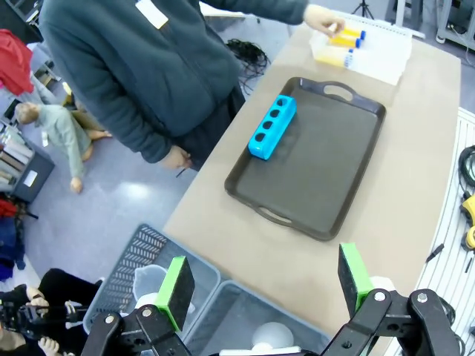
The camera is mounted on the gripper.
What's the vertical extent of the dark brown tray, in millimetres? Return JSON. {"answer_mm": 17}
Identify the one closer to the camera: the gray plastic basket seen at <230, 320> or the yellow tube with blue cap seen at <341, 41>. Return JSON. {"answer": "gray plastic basket"}
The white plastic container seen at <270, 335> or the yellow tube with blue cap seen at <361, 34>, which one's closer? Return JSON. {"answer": "white plastic container"}
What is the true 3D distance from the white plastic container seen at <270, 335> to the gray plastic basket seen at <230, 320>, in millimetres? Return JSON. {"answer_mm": 115}
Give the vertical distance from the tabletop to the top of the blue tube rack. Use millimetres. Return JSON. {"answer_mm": 61}
